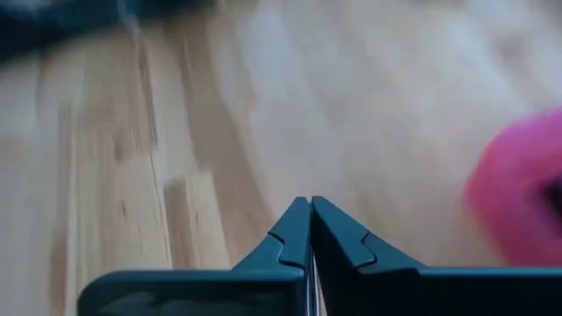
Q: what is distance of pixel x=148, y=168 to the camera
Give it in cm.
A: around 25.6 cm
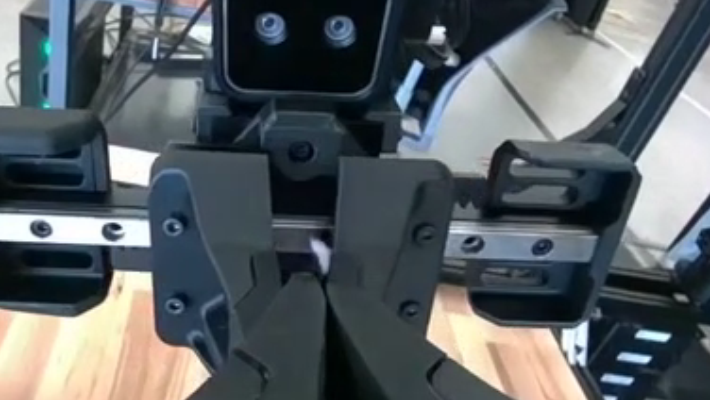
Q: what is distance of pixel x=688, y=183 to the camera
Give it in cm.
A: around 361.4 cm
